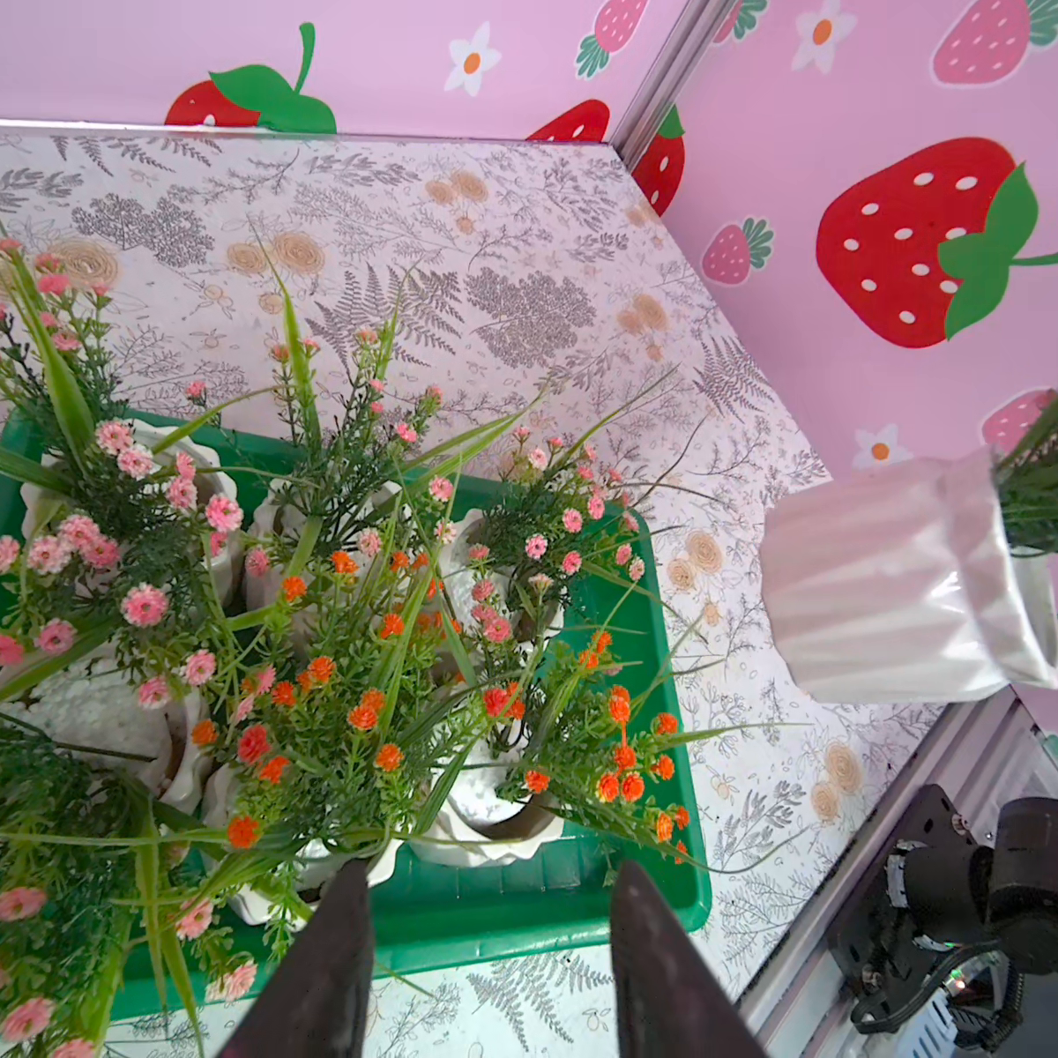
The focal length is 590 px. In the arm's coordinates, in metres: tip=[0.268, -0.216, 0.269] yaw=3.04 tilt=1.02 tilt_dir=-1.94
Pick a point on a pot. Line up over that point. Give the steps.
Pot: pixel (911, 611)
Where the gripper would land: (305, 889)
Gap right in the image ≈ 0.163 m
Gap up in the image ≈ 0.077 m
Image right, in the arm's axes = (cos(yaw), sin(yaw)) = (cos(3.04), sin(3.04)) = (-0.995, 0.101)
Image up, in the arm's axes = (-sin(yaw), cos(yaw)) = (-0.101, -0.995)
Move = gap right × image right + gap up × image up = 0.163 × (-0.995, 0.101) + 0.077 × (-0.101, -0.995) = (-0.170, -0.060) m
Goal = tip + move = (0.268, -0.216) + (-0.170, -0.060) = (0.098, -0.276) m
Length of the move = √((-0.170)² + (-0.060)²) = 0.180 m
Lined up already (within 0.02 m)? 0.180 ≥ 0.02, so no
